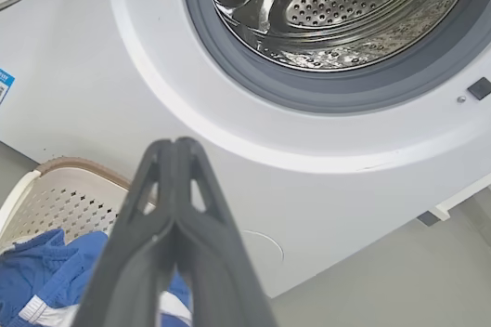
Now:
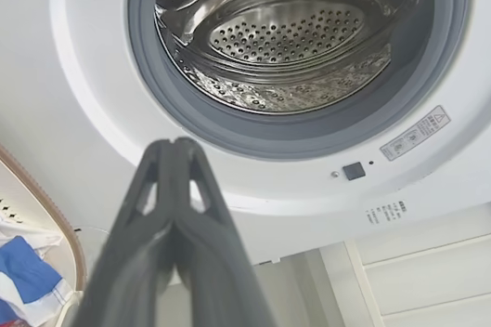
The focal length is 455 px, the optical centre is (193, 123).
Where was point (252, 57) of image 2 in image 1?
[337, 18]
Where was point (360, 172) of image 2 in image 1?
[489, 87]
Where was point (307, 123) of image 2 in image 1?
[409, 58]
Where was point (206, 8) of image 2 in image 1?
out of view
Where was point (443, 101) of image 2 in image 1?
out of view
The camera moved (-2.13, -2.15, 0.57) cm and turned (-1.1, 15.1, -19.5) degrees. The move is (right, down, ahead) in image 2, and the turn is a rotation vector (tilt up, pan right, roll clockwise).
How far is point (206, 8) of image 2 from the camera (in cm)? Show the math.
In image 1: out of view, so can't triangulate
Depth ~ 86.9 cm
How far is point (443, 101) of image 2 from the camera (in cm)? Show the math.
In image 1: out of view, so can't triangulate
Depth ~ 50.0 cm
